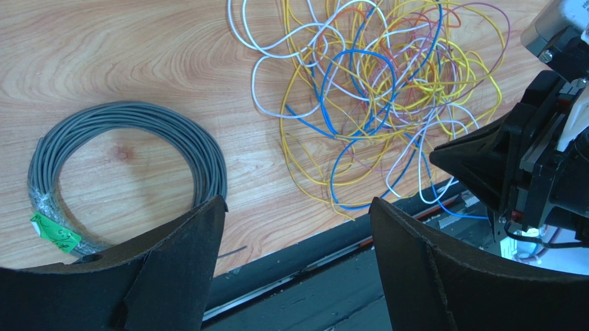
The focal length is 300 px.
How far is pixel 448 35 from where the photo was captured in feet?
1.119

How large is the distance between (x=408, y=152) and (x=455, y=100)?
0.317 ft

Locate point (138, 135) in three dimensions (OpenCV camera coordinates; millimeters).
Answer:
(-112, -23, 208)

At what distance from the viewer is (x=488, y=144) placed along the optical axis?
0.674 feet

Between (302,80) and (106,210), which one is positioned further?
(302,80)

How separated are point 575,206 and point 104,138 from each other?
303mm

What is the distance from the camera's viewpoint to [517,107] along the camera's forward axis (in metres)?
0.182

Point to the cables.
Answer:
(373, 90)

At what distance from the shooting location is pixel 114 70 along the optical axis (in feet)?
0.648

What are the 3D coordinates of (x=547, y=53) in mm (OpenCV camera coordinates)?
(118, -54, 139)

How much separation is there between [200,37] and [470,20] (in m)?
0.322

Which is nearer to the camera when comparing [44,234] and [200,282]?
[200,282]

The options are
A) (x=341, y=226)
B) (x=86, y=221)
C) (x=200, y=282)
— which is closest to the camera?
(x=200, y=282)

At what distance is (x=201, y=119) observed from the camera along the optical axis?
227 millimetres

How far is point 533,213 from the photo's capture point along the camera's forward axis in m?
0.197

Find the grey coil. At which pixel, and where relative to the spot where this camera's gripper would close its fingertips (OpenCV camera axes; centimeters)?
[124, 173], offset (-12.1, -1.6, 5.8)

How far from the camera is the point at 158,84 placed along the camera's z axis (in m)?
0.211

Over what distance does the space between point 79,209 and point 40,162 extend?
3.8 cm

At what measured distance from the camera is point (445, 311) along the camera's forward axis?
74 mm
